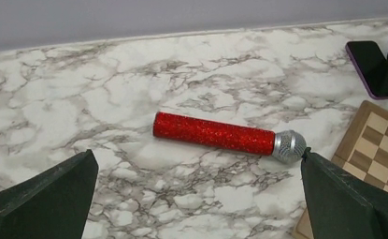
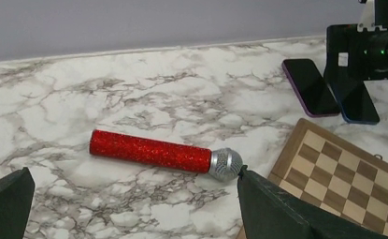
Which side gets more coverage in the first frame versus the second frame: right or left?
left
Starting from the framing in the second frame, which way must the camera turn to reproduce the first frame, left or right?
left
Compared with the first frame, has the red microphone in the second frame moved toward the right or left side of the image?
left
